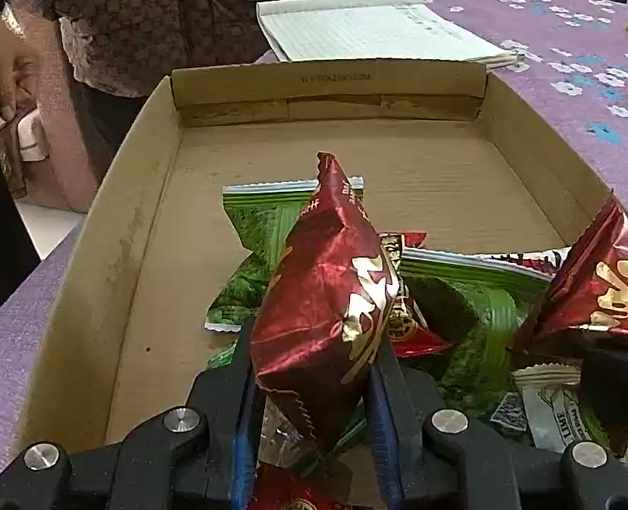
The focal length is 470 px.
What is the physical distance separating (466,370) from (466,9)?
0.506 meters

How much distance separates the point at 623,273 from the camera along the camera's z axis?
102 millimetres

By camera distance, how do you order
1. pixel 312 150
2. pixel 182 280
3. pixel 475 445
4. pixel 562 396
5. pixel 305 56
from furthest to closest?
1. pixel 305 56
2. pixel 312 150
3. pixel 182 280
4. pixel 562 396
5. pixel 475 445

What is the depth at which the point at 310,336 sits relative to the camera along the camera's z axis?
8.7 centimetres

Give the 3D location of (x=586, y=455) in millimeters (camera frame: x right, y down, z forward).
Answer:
(48, 37, 67)

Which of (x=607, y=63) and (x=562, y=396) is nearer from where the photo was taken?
(x=562, y=396)

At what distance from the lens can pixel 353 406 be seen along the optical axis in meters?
0.098

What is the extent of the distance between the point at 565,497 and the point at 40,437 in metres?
0.121

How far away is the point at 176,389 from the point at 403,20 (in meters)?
0.418

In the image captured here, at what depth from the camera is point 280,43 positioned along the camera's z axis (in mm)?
372

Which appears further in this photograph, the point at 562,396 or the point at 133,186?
the point at 133,186

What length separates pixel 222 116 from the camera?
269 millimetres

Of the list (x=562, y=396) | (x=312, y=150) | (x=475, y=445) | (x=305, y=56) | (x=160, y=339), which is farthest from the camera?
(x=305, y=56)

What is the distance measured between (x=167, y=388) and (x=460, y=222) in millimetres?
146

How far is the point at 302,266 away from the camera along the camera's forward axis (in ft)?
0.329

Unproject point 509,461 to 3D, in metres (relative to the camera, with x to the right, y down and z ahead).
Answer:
(0.033, 0.036, 0.069)

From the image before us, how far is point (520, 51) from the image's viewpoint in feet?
1.224

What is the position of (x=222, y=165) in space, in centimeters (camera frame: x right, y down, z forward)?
(-4.9, -4.7, 24.2)

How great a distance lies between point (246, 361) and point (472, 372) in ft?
0.205

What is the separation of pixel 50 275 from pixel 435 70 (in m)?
0.247

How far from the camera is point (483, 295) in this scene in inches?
5.07

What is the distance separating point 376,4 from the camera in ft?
1.493

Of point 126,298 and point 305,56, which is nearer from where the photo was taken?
point 126,298
